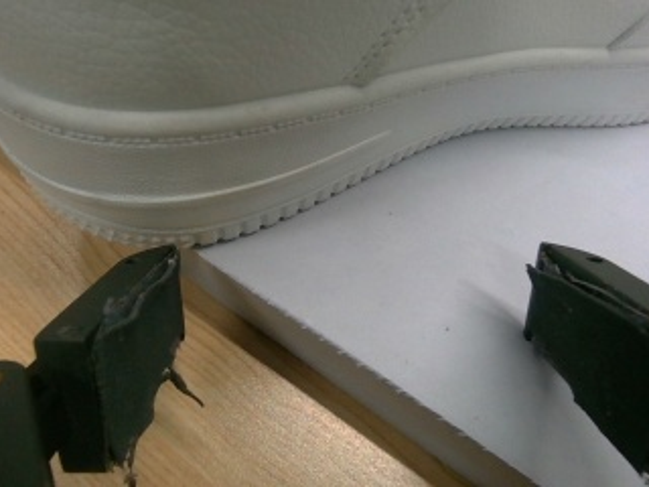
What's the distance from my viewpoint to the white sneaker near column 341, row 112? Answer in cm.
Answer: 9.3 cm
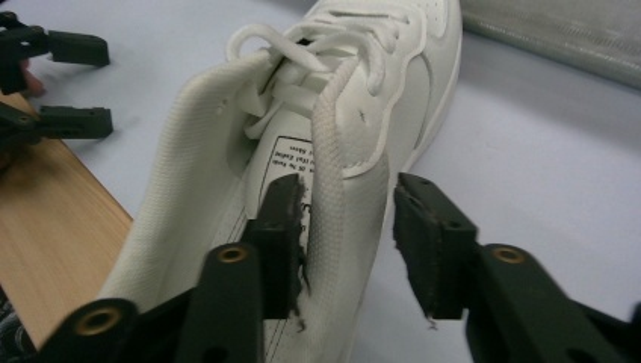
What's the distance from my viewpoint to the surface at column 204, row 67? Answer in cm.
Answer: 26.2 cm
